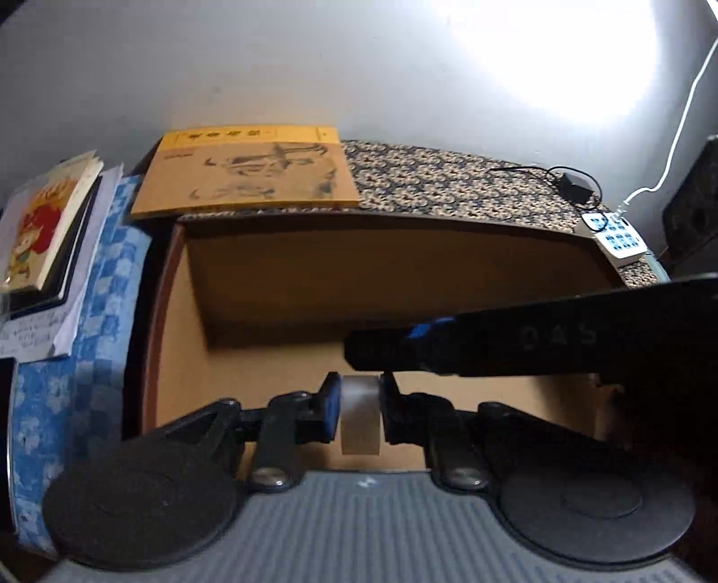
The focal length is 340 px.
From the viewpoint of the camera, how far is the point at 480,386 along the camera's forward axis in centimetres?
25.6

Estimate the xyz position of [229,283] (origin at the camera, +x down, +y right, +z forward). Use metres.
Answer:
(-0.009, -0.087, 0.193)

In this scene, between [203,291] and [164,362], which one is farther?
[203,291]

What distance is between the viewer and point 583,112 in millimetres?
483

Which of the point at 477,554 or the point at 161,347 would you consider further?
the point at 161,347

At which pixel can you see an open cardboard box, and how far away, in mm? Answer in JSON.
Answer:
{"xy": [278, 286], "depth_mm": 206}

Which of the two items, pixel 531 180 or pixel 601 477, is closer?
pixel 601 477

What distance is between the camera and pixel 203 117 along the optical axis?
1.210 feet

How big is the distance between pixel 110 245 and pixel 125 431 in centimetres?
19.6

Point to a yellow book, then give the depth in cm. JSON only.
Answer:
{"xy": [246, 171], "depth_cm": 34.2}

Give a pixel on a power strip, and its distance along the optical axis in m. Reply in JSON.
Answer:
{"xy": [619, 237], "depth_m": 0.430}

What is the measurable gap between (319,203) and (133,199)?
0.228 metres

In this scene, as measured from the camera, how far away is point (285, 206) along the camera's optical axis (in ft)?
1.083

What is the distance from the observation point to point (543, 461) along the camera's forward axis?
6.2 centimetres

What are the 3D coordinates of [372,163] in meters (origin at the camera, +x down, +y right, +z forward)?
(-0.182, 0.003, 0.429)

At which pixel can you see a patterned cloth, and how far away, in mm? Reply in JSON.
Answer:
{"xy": [448, 180], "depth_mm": 451}

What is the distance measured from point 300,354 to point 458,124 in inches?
17.53

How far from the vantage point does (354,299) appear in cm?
23.7

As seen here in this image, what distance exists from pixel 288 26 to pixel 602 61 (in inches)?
21.61

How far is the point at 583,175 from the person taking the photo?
614 mm

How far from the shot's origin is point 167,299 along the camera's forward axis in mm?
127
